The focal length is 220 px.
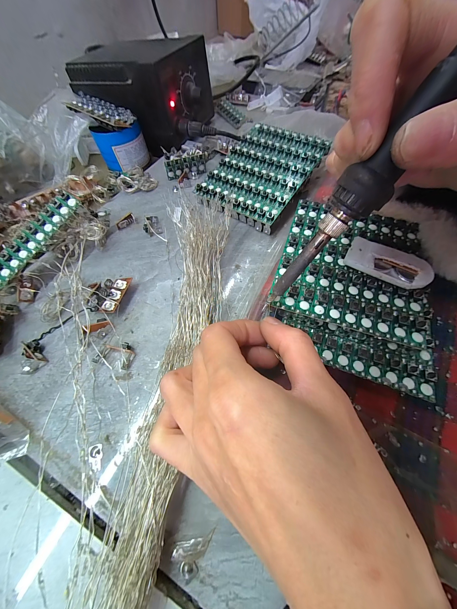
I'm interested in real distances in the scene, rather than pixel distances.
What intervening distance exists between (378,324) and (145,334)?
160 mm

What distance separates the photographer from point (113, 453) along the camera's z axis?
0.429 ft

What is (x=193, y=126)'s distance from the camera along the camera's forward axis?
26.6 cm

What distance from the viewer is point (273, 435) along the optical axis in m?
0.07

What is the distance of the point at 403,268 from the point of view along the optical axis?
0.14 m

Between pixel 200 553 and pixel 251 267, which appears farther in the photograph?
pixel 251 267

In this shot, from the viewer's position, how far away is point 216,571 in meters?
0.11

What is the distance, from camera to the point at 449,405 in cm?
13.8

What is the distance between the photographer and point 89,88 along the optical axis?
0.846 ft

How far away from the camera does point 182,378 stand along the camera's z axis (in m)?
0.12

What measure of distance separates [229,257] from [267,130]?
0.566ft

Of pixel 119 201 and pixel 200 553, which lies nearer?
pixel 200 553

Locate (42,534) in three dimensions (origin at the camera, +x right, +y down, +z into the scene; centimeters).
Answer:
(-9.4, 11.6, 11.1)

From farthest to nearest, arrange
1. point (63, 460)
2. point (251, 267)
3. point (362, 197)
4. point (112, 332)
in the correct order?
point (251, 267), point (112, 332), point (63, 460), point (362, 197)

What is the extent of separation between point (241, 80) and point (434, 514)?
1.807ft

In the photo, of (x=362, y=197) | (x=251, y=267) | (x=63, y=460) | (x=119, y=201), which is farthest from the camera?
(x=119, y=201)

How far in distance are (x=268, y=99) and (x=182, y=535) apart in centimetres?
49.9

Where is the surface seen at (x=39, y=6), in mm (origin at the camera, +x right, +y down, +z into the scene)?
(-255, -401, 294)

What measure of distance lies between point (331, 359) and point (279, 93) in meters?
0.40

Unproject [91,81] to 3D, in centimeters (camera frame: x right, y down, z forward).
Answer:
(-15.8, -25.8, 25.3)

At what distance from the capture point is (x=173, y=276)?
0.19 m

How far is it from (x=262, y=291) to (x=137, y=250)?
0.13 m

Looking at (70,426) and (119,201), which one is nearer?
(70,426)
